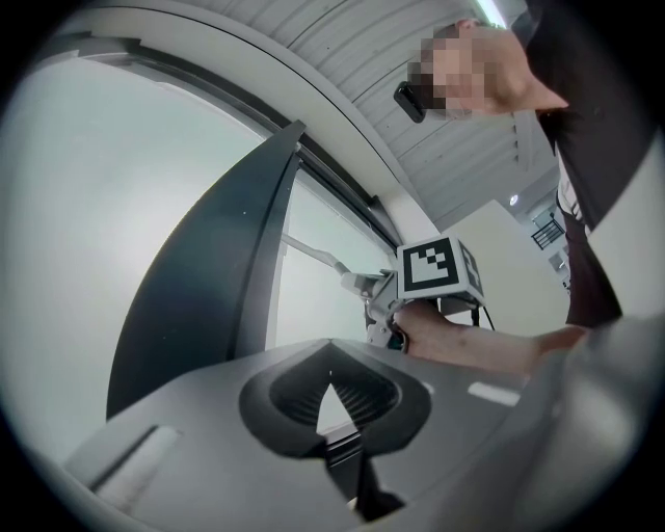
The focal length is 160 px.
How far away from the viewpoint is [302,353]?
0.272ft

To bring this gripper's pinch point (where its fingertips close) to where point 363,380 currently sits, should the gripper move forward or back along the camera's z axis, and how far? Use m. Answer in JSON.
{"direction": "back", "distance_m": 0.038}

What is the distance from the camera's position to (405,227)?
105.9 centimetres

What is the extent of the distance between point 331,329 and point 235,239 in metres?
0.267

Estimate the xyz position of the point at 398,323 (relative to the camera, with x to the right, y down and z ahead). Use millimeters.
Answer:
(67, 58, 149)

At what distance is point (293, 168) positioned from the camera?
1.286ft

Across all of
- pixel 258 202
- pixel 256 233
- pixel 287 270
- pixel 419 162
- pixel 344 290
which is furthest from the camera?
pixel 419 162

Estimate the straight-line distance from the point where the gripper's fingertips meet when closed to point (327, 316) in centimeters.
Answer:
23.7

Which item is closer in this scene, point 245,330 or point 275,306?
point 245,330

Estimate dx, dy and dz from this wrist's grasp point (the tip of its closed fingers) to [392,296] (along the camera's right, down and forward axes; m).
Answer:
(0.050, -0.024, 0.038)

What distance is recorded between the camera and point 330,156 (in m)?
1.083

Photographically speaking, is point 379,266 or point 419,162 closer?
point 379,266

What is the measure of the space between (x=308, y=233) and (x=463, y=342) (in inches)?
16.43

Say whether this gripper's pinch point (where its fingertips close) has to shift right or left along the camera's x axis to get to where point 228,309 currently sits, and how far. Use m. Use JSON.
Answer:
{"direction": "left", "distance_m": 0.089}

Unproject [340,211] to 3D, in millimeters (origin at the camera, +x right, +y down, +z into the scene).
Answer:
(33, -250, 681)

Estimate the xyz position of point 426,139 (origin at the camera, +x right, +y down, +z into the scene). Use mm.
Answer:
(946, -1293, 1187)

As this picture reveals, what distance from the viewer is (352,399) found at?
80 mm

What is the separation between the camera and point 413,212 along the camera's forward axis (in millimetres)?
1051

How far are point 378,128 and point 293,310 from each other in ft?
5.490

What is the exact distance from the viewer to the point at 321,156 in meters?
1.054

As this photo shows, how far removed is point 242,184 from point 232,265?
0.126 metres

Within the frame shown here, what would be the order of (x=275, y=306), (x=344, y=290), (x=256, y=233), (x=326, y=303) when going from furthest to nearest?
(x=344, y=290)
(x=326, y=303)
(x=275, y=306)
(x=256, y=233)

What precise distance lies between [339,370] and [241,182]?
23.8cm

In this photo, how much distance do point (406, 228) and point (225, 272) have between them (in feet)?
3.782

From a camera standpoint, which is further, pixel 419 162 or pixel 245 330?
pixel 419 162

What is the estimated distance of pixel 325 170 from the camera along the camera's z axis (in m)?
0.542

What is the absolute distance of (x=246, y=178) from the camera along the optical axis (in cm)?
19.0
